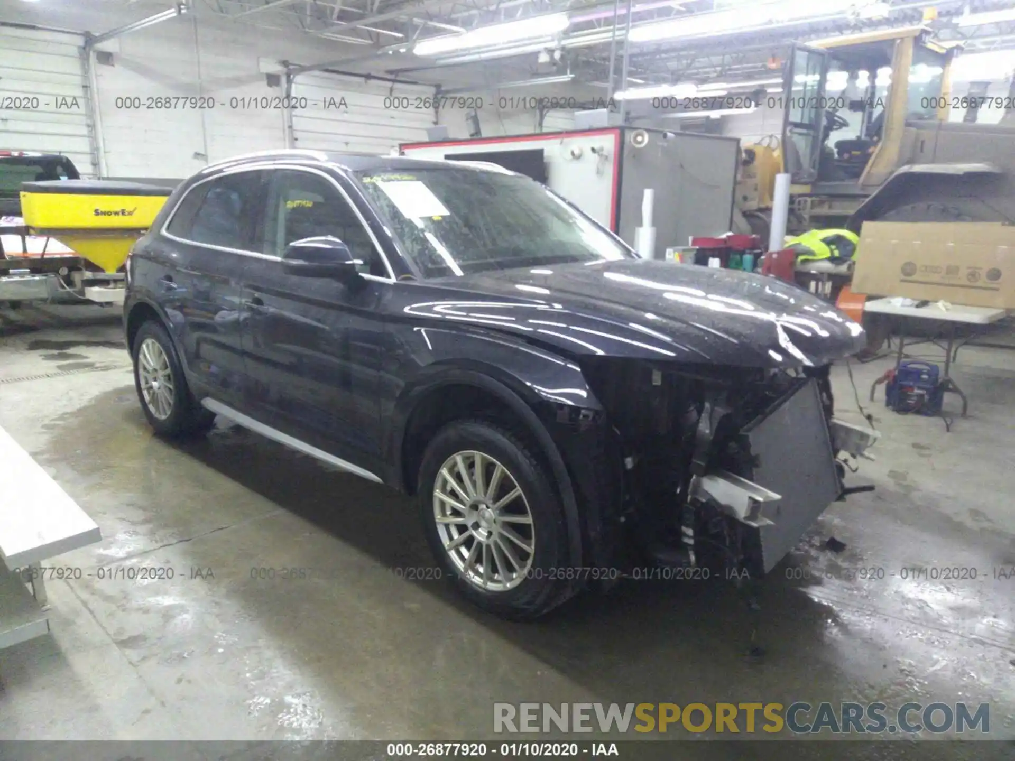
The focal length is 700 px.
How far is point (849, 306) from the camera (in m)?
6.203
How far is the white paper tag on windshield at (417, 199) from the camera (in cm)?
286.9
